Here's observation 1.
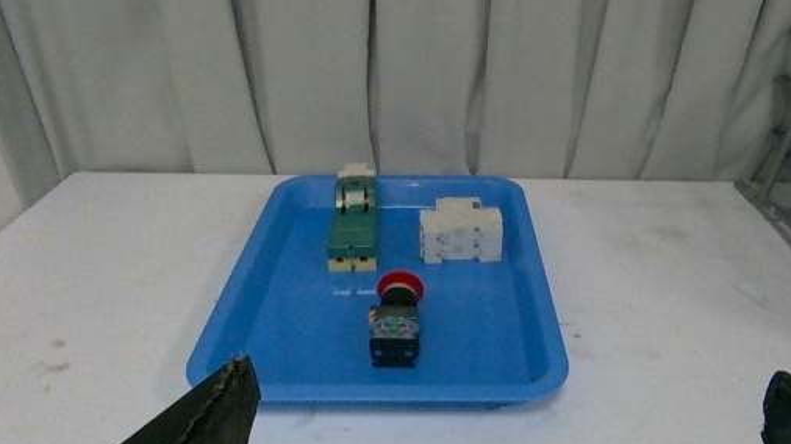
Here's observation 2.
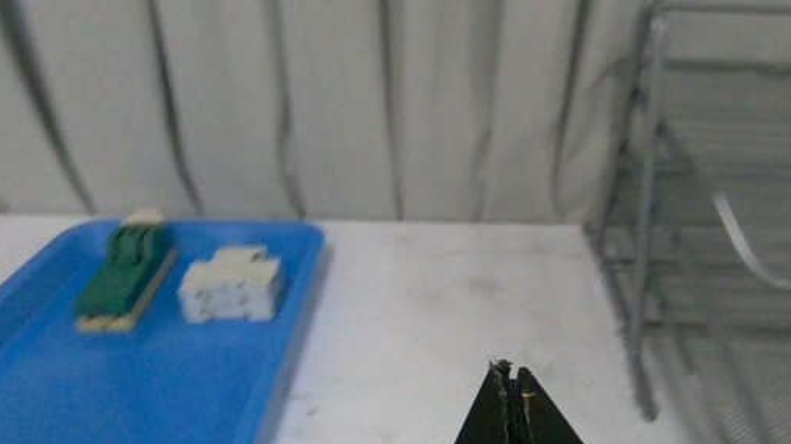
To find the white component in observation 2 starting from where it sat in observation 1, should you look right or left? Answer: left
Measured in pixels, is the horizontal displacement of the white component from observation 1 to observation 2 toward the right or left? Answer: left
